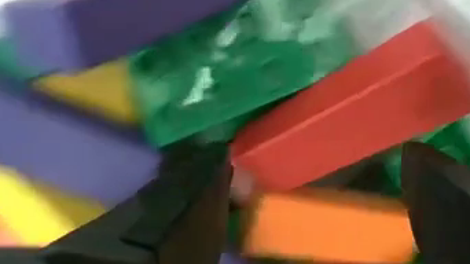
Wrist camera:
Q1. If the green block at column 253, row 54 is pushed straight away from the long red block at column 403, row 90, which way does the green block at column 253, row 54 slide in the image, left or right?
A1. left

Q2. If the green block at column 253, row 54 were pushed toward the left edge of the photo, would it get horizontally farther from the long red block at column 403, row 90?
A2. yes

